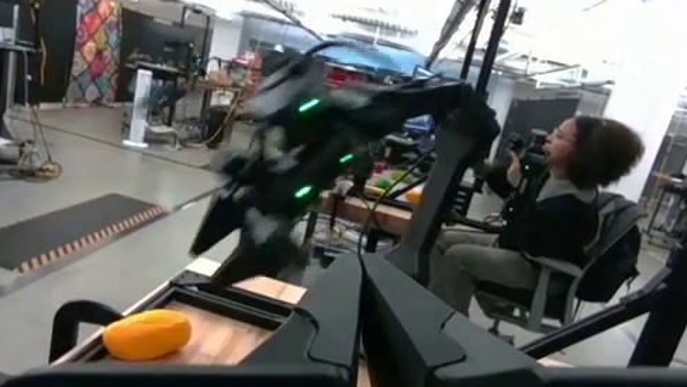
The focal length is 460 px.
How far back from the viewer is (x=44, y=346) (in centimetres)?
178.6

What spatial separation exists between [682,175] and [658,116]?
2.661 feet

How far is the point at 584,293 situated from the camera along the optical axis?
185.1 centimetres

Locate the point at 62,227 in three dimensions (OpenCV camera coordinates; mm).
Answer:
(-1832, 220, 2883)

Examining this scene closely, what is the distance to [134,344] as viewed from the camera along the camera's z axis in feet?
1.83

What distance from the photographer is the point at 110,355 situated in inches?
22.45

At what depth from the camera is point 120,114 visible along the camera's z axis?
19.890 ft

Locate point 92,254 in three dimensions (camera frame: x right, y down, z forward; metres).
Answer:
(-1.490, 0.359, 2.629)

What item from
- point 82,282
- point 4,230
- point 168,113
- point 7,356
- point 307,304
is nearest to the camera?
point 307,304

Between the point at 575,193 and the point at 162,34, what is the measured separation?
203.57 inches

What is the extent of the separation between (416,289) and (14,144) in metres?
4.50

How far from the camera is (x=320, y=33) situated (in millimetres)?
5274

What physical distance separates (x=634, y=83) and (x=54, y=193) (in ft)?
17.54

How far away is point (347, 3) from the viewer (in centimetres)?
512.1

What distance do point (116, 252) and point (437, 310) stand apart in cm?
301.6

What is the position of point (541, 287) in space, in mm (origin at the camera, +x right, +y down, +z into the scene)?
(775, 370, 1812)

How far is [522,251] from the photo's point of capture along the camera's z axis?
6.004 ft

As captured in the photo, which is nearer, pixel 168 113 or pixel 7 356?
pixel 7 356

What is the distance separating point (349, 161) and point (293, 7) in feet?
17.20

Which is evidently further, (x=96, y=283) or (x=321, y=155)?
(x=96, y=283)

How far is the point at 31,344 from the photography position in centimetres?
177.7

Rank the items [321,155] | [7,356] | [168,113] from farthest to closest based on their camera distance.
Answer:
[168,113] > [7,356] > [321,155]

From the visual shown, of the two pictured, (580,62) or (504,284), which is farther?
(580,62)
